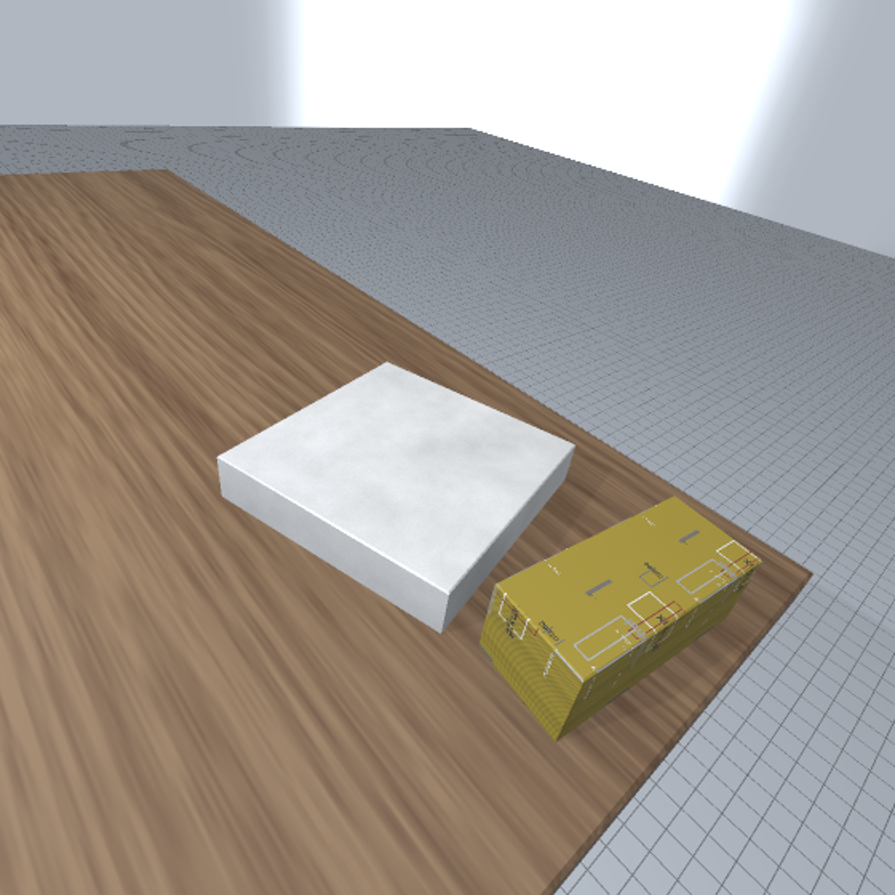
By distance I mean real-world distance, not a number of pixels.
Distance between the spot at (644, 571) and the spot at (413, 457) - 134 mm
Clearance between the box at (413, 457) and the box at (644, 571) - 17 mm
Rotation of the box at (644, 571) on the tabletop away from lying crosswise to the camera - 35°
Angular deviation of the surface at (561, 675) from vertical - 0°
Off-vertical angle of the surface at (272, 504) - 0°
